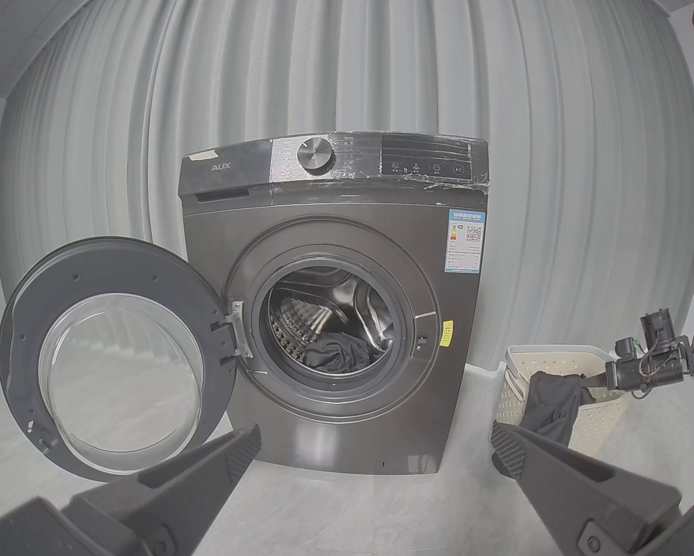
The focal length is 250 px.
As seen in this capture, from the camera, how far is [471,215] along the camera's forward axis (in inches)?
15.31

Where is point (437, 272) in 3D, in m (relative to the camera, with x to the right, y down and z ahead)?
(0.161, -0.012, 0.421)

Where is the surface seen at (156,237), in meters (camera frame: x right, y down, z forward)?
(-0.899, -0.206, 1.006)

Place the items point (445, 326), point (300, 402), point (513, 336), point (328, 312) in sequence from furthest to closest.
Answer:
1. point (513, 336)
2. point (328, 312)
3. point (300, 402)
4. point (445, 326)

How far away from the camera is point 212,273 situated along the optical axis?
484 mm

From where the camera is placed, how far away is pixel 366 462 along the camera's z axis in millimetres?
559

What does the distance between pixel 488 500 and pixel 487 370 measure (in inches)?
26.86

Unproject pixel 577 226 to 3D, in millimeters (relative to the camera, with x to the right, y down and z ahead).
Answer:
(1024, -264, 825)

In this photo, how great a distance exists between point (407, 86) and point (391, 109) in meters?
0.109

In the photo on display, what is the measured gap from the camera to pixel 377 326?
2.429 ft

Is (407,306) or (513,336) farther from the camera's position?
(513,336)

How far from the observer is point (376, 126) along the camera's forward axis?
854mm

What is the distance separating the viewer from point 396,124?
2.828ft

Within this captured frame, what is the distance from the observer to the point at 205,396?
43.1 cm

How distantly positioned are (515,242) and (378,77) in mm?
857

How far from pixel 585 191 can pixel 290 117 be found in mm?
1298

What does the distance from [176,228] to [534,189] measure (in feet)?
5.214

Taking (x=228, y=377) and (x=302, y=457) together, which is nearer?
(x=228, y=377)

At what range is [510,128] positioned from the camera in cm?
79.3

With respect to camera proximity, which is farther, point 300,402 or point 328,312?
point 328,312

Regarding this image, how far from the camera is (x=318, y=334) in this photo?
69.7cm

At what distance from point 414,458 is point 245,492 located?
0.491 m

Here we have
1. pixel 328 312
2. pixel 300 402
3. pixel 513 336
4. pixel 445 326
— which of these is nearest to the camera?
pixel 445 326
